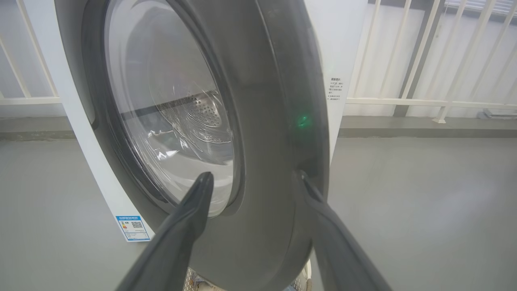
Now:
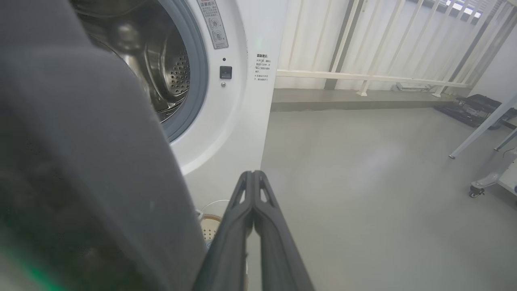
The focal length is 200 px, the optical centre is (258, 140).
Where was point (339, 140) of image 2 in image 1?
[413, 169]
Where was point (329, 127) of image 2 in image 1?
[401, 156]
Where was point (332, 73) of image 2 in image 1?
[402, 100]
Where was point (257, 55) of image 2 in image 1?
[331, 79]
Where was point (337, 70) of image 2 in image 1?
[408, 96]
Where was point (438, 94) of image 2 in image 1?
out of view
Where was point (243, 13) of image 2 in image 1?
[321, 47]
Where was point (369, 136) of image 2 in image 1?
[451, 167]
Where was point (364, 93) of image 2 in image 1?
[442, 121]
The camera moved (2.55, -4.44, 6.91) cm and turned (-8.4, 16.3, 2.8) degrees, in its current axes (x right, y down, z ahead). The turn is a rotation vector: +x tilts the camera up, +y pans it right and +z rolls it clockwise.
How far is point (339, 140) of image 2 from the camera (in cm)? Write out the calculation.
Match in image 1: (413, 169)
Lens distortion: small
Corrected for the turn = (413, 169) rotated by (8.4, -16.3, -2.8) degrees = (336, 132)
Shift in y = 132 - 140 = -8 px, too small to triangulate
Estimated depth ≈ 109.7 cm
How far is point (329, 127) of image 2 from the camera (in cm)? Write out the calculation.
Match in image 1: (401, 156)
Lens distortion: small
Corrected for the turn = (401, 156) rotated by (8.4, -16.3, -2.8) degrees = (328, 121)
Shift in y = 121 - 127 = -6 px, too small to triangulate
Estimated depth ≈ 120.9 cm
